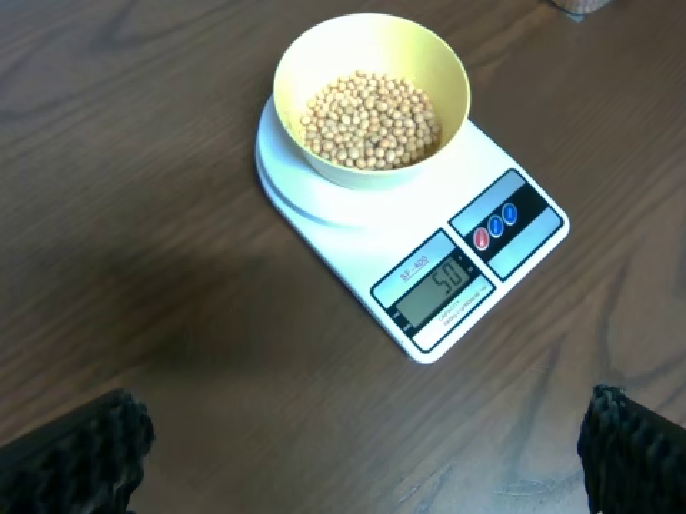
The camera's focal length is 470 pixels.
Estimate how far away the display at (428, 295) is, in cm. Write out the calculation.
Actual size ≈ 5.0 cm
Edge pixels: (406, 316), (461, 266)
Apparent size = sqrt((461 - 406)^2 + (316 - 266)^2) = 74 px
Depth = focal length * actual size / apparent size = 470 * 5.0 / 74 = 31.8 cm
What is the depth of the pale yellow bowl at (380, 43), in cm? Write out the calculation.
Actual size ≈ 11.6 cm
Edge pixels: (293, 140), (453, 53)
Apparent size = sqrt((453 - 293)^2 + (140 - 53)^2) = 182 px
Depth = focal length * actual size / apparent size = 470 * 11.6 / 182 = 30.0 cm
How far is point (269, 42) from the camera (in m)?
0.39
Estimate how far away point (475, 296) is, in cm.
30.5
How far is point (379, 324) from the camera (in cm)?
31.2
